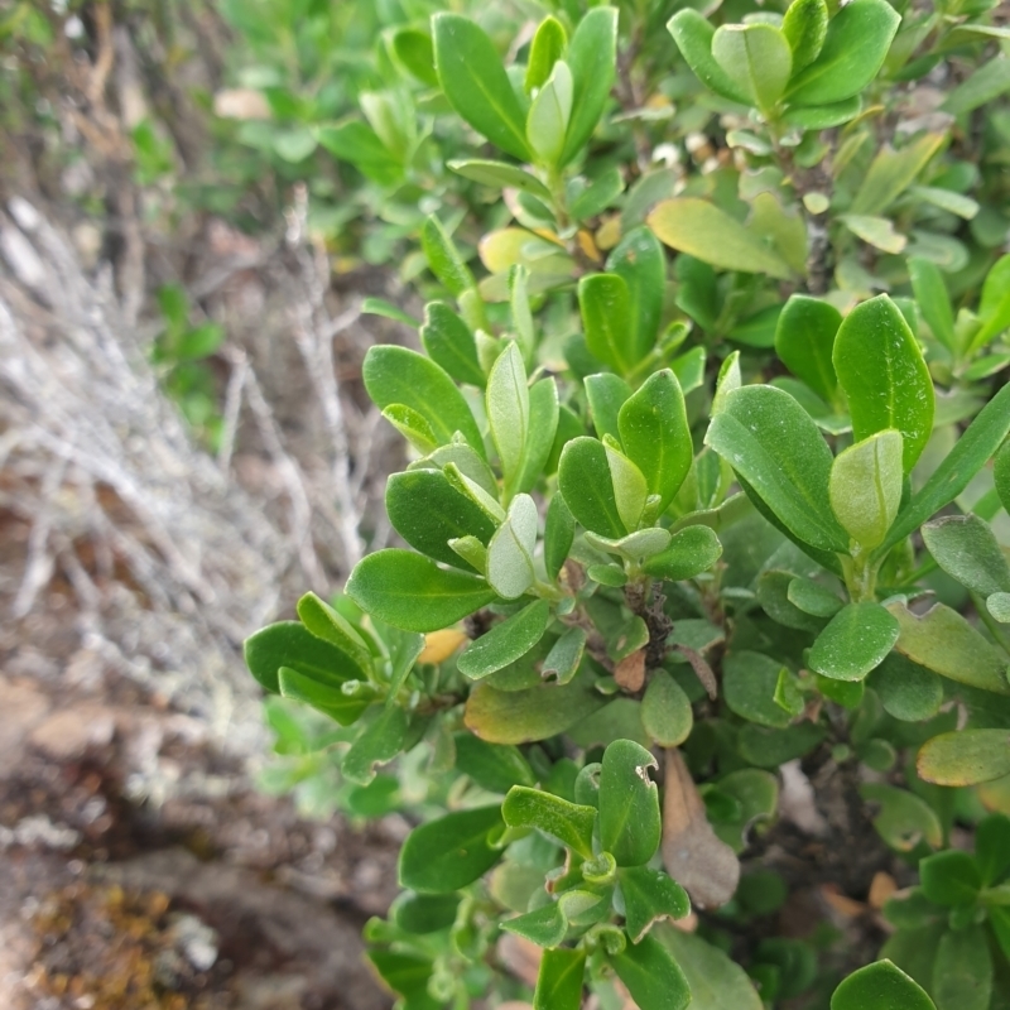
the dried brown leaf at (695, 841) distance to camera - 0.215 m.
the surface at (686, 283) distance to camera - 0.245 m.
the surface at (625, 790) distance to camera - 0.190 m.
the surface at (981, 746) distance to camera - 0.196 m.
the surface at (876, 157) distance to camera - 0.251 m.
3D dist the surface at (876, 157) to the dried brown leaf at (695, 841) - 0.153 m.
